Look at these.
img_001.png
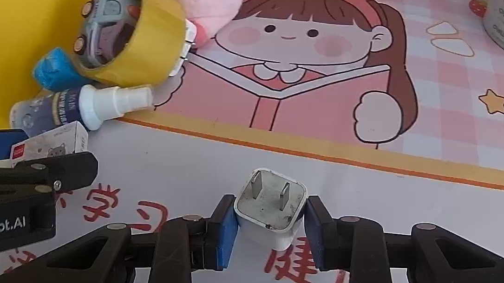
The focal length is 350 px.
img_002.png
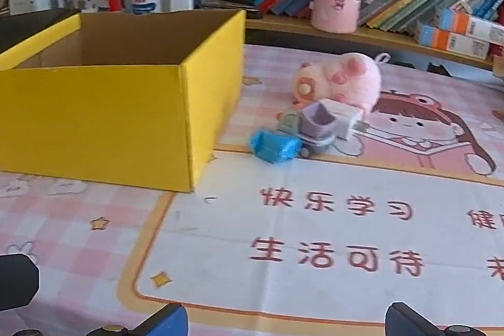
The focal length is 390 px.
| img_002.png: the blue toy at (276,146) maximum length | 5 cm |
